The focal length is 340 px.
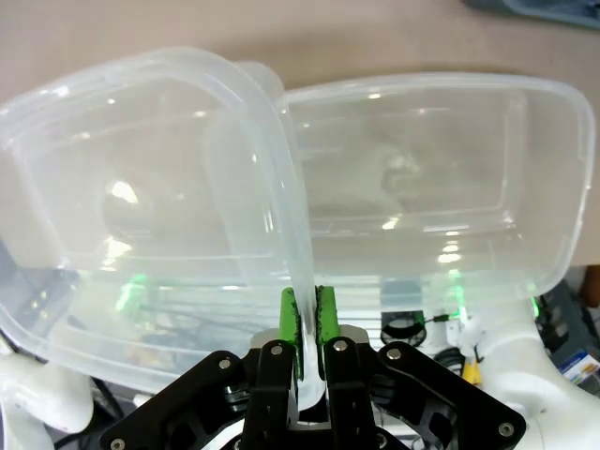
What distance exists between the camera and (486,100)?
0.945ft

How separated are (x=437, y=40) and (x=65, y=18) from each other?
43.9 cm

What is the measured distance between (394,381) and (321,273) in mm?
338

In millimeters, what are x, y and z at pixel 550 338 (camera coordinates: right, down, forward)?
(1240, 527, 1307)

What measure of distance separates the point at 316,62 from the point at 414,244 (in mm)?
232

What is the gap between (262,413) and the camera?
0.080 m

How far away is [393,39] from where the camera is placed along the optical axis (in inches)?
10.90

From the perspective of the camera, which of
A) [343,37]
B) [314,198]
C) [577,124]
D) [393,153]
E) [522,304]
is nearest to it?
[577,124]

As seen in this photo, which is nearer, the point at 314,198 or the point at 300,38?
the point at 300,38

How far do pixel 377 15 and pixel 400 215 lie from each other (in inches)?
8.47

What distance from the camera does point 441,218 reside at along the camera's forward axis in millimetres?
368

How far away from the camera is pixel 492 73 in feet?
0.893

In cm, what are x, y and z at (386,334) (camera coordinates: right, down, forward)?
(15.2, 17.9, 56.9)

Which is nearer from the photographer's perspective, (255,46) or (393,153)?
(255,46)

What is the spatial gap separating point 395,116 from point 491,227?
177 mm

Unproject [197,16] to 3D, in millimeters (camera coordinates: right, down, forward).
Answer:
(-105, -221, 289)

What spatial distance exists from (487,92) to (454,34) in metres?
0.066

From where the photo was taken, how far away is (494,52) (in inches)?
10.28

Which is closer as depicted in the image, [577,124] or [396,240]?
[577,124]

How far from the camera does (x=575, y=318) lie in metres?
1.206

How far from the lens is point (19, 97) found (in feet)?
1.189

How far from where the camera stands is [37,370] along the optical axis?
18.54 inches

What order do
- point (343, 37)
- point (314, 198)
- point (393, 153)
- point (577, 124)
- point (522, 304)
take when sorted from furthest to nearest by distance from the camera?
point (522, 304) → point (314, 198) → point (393, 153) → point (343, 37) → point (577, 124)
